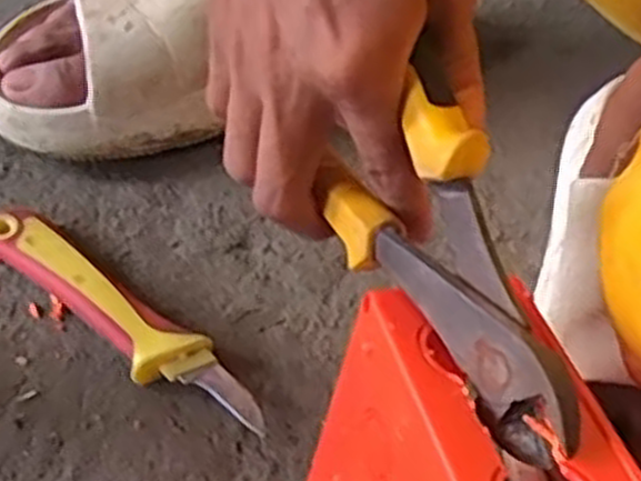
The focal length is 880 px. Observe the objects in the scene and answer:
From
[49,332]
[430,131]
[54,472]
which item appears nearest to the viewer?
[430,131]

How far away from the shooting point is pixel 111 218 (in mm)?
449

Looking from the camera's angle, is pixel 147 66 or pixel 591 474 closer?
pixel 591 474

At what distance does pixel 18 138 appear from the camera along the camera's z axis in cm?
44.4

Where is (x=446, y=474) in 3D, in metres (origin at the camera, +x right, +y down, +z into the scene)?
(0.035, 0.065, 0.242)

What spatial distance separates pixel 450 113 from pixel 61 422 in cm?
22.4

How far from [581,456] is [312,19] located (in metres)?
0.15

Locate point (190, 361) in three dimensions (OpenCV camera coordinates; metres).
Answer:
(-0.059, 0.055, 0.391)

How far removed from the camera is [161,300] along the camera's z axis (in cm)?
42.5

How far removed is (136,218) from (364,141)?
200mm

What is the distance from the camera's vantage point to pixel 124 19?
431 millimetres

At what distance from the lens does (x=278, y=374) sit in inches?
16.05

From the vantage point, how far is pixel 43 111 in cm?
43.4

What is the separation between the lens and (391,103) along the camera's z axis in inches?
10.90

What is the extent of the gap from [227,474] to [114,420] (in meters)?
0.06

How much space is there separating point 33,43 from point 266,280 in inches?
6.90

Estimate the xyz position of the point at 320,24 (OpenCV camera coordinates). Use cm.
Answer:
(0.0, -6.3, 26.3)

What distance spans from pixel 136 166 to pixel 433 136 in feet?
0.77

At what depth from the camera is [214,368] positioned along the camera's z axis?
0.39 meters

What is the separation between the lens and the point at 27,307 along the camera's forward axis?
416 mm

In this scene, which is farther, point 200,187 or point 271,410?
point 200,187

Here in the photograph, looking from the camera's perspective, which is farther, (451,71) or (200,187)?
(200,187)

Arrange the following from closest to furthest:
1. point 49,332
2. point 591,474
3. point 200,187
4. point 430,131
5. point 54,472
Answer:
point 591,474 → point 430,131 → point 54,472 → point 49,332 → point 200,187
